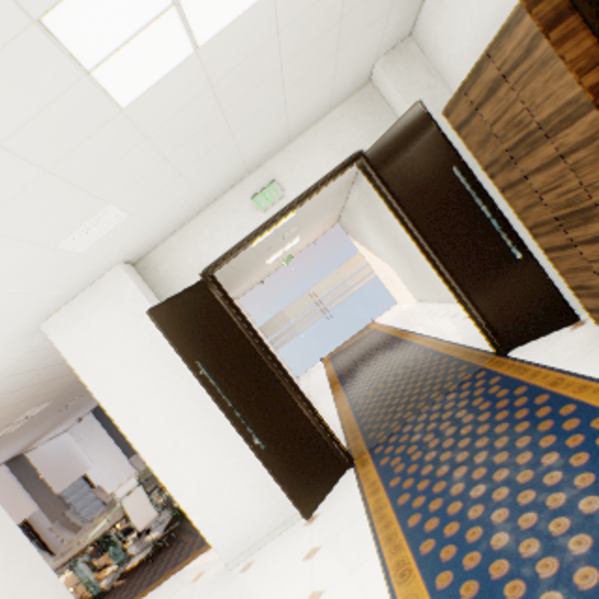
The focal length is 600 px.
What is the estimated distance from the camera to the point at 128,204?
14.8ft

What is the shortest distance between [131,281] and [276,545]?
2.83m

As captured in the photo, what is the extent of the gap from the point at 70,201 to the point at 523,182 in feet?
10.4

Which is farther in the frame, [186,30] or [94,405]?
[94,405]

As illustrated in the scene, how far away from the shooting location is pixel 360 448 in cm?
645

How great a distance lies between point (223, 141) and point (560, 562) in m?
3.64

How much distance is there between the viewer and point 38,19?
2.22 meters

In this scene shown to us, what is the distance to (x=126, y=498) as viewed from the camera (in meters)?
8.32

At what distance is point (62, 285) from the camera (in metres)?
5.11

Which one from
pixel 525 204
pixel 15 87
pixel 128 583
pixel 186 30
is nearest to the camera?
pixel 15 87

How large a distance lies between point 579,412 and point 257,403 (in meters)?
2.94

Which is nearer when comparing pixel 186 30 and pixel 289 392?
pixel 186 30

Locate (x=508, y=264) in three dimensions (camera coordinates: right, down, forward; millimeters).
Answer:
(1930, -296, 5622)

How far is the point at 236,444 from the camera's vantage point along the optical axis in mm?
5678

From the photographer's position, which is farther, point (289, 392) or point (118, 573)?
point (118, 573)

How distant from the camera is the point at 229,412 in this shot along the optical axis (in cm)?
548

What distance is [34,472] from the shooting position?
15013mm

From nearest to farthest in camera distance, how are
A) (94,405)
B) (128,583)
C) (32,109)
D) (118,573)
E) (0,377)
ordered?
1. (32,109)
2. (0,377)
3. (128,583)
4. (118,573)
5. (94,405)

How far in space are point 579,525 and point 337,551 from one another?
2071 millimetres

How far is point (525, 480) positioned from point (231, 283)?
34.0 feet

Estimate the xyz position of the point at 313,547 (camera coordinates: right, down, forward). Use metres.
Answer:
(0.11, 2.04, 4.75)

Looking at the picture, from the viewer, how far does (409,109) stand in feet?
18.3

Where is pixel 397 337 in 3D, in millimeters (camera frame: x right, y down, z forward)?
(1934, 805, 11837)
